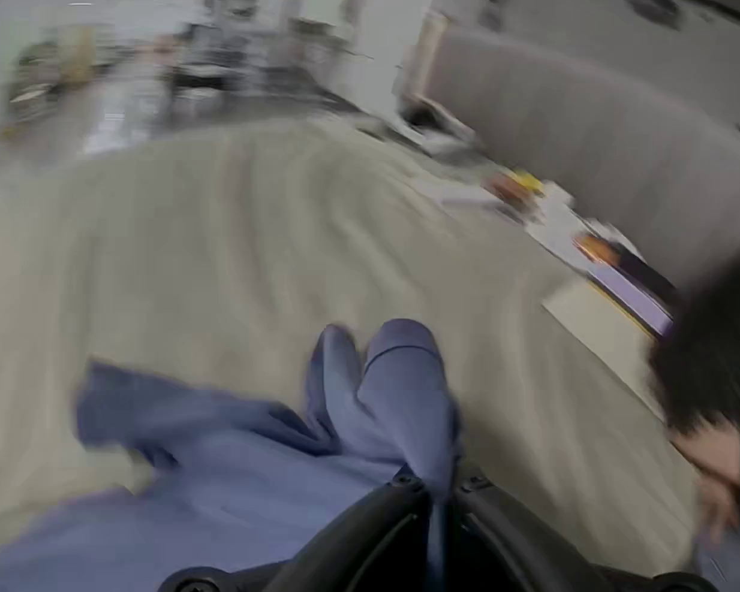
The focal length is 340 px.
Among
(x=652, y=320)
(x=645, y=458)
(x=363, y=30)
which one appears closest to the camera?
(x=645, y=458)

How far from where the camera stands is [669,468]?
8.20 inches

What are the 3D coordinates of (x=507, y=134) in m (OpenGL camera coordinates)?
(0.305, 0.387, -0.699)

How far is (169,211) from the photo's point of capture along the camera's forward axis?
0.387 m

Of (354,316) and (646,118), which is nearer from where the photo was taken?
(354,316)

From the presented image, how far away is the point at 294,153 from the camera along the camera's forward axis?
1.848 ft

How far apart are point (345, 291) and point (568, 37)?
71.9 cm

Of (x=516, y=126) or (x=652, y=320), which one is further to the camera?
(x=516, y=126)

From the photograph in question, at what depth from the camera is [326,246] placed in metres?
0.376

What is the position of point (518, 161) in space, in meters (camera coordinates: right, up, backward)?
(0.330, 0.320, -0.699)

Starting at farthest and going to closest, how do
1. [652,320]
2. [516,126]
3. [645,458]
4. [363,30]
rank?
[363,30]
[516,126]
[652,320]
[645,458]

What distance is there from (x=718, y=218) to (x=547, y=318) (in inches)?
17.13

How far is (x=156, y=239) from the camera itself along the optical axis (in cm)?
34.3

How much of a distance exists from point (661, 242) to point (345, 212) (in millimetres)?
574

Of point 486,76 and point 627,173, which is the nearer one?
point 627,173

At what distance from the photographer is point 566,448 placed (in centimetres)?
22.4

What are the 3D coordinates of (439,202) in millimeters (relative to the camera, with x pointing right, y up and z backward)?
(103, 144, -502)

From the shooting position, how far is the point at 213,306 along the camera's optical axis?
28.8 centimetres

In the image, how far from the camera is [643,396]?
27.2 centimetres

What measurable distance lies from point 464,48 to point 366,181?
55.8 cm

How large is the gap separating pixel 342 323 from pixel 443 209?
0.278 m

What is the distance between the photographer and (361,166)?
556 mm

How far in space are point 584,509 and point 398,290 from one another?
25.9 centimetres
